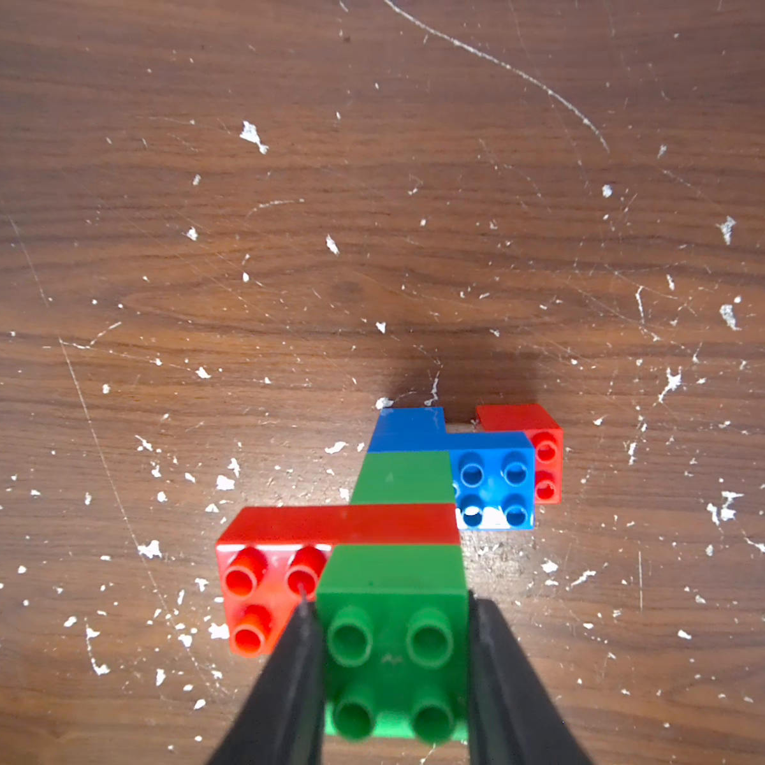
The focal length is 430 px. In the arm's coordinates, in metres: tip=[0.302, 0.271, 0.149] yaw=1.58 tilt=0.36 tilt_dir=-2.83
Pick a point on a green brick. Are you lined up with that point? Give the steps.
Green brick: pixel (398, 476)
Where the gripper would land: (385, 630)
Error right in the image ≈ -0.001 m
Error up in the image ≈ 0.018 m
Image right, in the arm's axes = (cos(yaw), sin(yaw)) = (cos(1.58), sin(1.58)) = (-0.009, 1.000)
Image up, in the arm's axes = (-sin(yaw), cos(yaw)) = (-1.000, -0.009)
Move = error right × image right + error up × image up = -0.001 × (-0.009, 1.000) + 0.018 × (-1.000, -0.009) = (-0.018, -0.001) m
Goal = tip + move = (0.302, 0.271) + (-0.018, -0.001) = (0.284, 0.270) m
Distance to move = √((-0.018)² + (-0.001)²) = 0.018 m
Lined up (within 0.02 m)? 0.018 < 0.02, so yes
